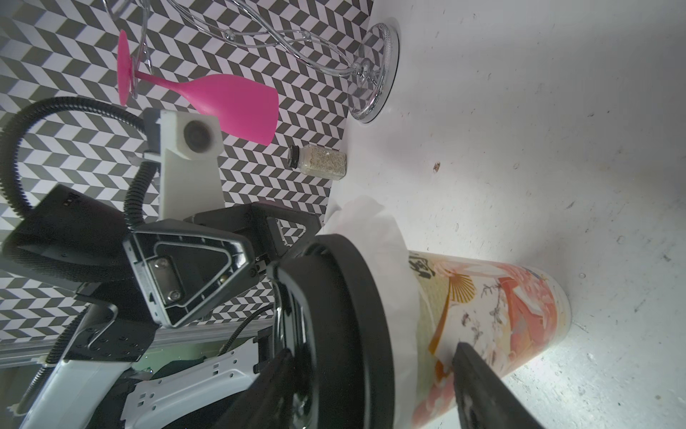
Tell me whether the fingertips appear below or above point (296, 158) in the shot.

below

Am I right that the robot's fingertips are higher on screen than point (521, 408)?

yes

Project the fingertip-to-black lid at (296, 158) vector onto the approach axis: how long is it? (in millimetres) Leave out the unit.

414

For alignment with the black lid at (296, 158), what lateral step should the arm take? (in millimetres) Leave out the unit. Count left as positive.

114

